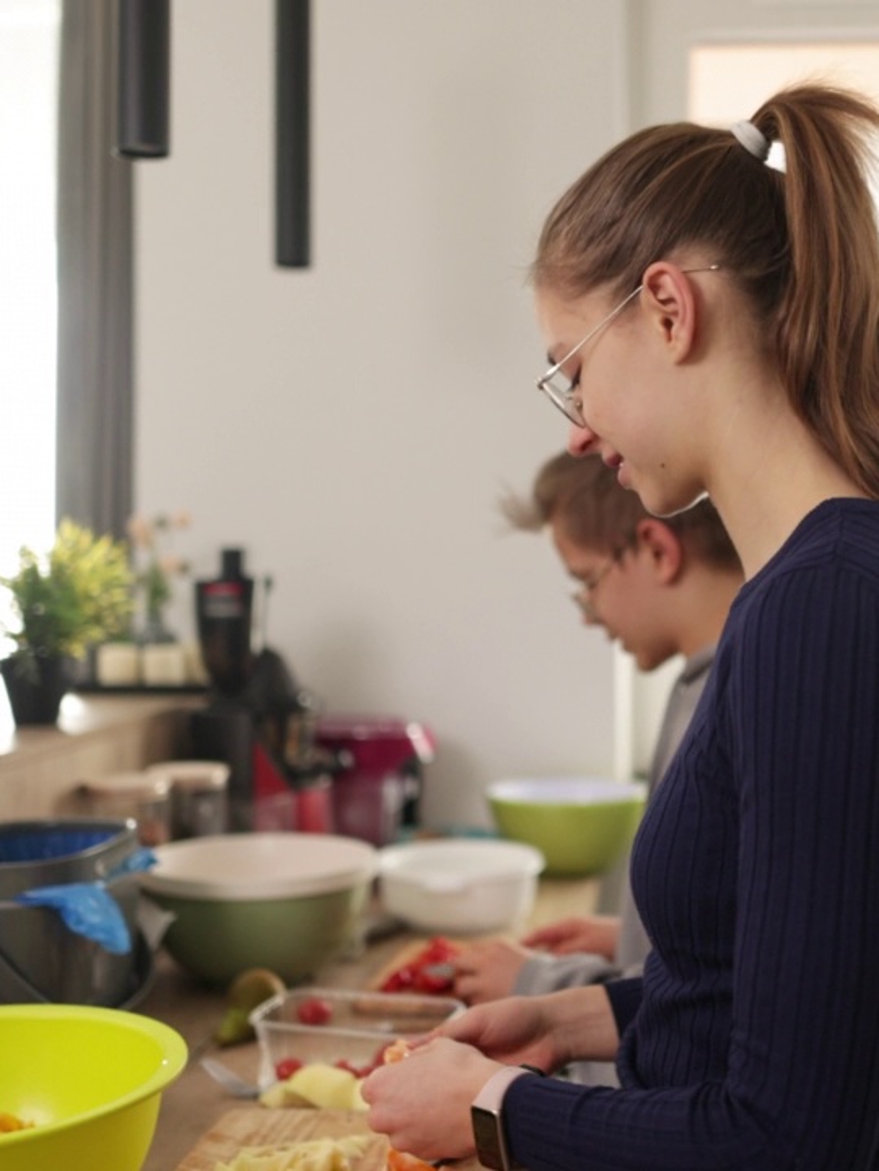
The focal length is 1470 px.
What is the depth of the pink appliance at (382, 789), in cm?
260.9
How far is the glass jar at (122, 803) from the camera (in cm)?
201.6
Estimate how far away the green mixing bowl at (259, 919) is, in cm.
175.8
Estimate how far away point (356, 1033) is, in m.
1.495
